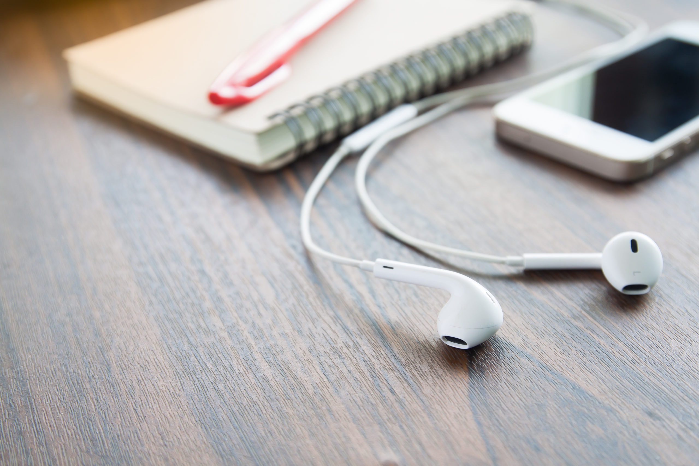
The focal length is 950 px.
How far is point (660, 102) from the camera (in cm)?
30.5
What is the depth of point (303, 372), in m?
0.24
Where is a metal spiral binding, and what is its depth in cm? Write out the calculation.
Position in the image: (404, 81)
Endpoints: (282, 156), (530, 24)
Span in the image = √((530 − 282)² + (156 − 24)²) = 281 px
Physical span ≈ 9.7 cm
Distance = focal length × physical span / span in the image = 950 × 9.7 / 281 = 32.8 cm
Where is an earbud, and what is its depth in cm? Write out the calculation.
Position in the image: (614, 262)
Endpoints: (523, 259), (662, 263)
Span in the image = √((662 − 523)² + (263 − 259)²) = 139 px
Physical span ≈ 3.6 cm
Distance = focal length × physical span / span in the image = 950 × 3.6 / 139 = 24.6 cm
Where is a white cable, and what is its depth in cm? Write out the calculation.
Position in the image: (309, 207)
Endpoints: (321, 255), (341, 145)
Span in the image = √((341 − 321)² + (255 − 145)²) = 112 px
Physical span ≈ 3.5 cm
Distance = focal length × physical span / span in the image = 950 × 3.5 / 112 = 29.7 cm
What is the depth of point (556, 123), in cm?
30.2
